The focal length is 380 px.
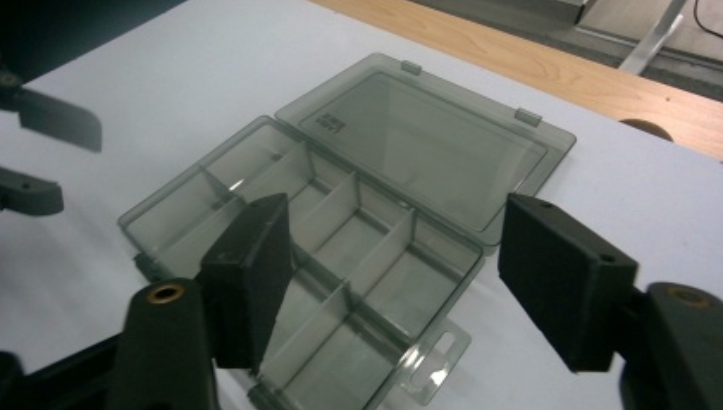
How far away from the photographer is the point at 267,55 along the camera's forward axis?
1.353 feet

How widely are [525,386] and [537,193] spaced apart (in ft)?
0.447

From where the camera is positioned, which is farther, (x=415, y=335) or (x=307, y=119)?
(x=307, y=119)

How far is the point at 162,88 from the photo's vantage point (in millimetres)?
393

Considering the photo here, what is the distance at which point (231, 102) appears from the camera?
371 millimetres

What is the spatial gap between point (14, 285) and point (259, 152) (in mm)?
200

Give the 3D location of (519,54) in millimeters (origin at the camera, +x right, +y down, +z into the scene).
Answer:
(173, -165, 408)

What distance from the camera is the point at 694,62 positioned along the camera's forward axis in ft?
4.209

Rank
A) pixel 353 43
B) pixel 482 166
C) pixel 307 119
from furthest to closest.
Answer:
pixel 353 43, pixel 307 119, pixel 482 166

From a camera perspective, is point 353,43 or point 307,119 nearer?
point 307,119

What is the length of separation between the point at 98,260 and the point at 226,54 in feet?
0.854

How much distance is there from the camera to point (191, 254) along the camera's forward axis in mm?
241

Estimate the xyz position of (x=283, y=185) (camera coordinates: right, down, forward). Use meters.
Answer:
(-0.058, -0.015, 0.278)

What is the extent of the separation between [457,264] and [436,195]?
0.188 feet

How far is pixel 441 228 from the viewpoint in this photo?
0.752 ft

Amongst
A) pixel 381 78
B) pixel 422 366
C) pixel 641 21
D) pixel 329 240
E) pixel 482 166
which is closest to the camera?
pixel 422 366

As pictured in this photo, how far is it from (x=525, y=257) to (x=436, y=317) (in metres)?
0.111

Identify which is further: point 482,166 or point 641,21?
point 641,21

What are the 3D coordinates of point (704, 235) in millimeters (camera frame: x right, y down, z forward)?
(228, 20, 247)

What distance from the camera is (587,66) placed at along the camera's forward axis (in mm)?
387

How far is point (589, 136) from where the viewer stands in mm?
303

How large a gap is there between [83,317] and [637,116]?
1.563ft

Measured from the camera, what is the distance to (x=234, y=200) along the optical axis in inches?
9.68
